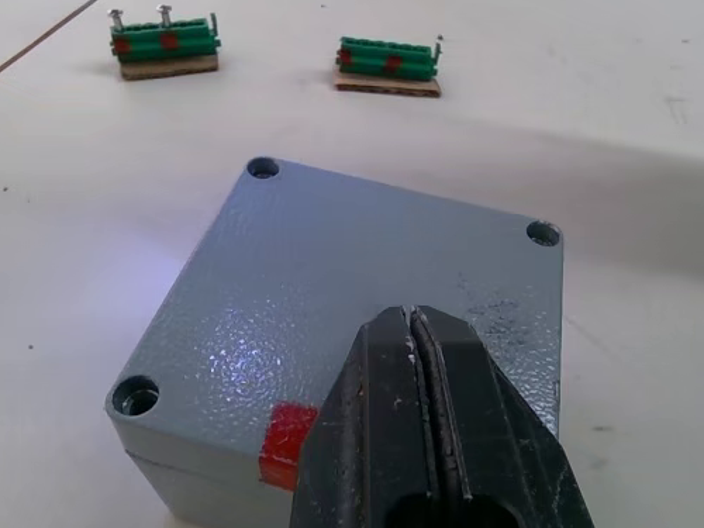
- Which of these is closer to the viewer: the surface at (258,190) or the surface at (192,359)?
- The surface at (192,359).
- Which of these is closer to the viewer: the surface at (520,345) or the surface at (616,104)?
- The surface at (520,345).
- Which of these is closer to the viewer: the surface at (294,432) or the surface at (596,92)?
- The surface at (294,432).
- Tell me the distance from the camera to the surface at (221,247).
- 119 mm.
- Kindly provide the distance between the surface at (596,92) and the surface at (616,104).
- 13 mm.
